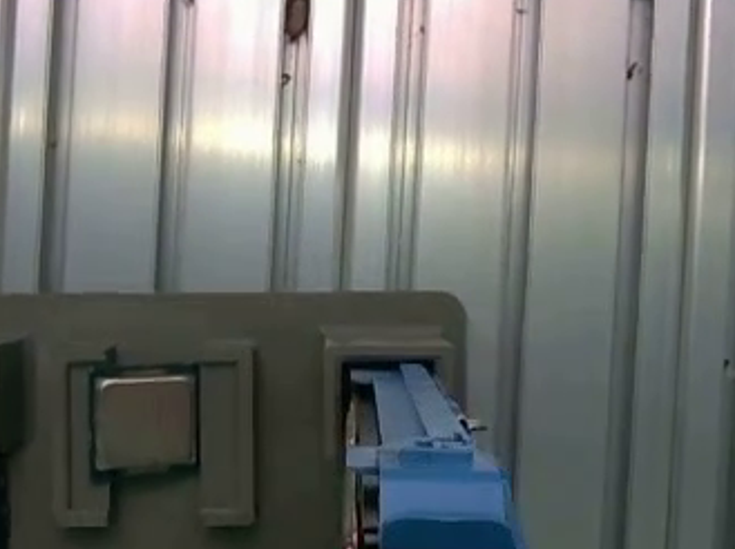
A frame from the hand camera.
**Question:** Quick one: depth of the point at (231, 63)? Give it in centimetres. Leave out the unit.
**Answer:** 30.6

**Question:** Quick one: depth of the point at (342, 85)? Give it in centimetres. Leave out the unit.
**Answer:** 30.7

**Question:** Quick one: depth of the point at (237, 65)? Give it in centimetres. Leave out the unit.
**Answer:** 30.6

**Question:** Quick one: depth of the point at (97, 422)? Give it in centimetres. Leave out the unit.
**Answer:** 28.6

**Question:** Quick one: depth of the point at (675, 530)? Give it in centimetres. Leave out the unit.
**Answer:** 31.1

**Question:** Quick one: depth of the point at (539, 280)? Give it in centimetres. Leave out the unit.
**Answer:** 30.9

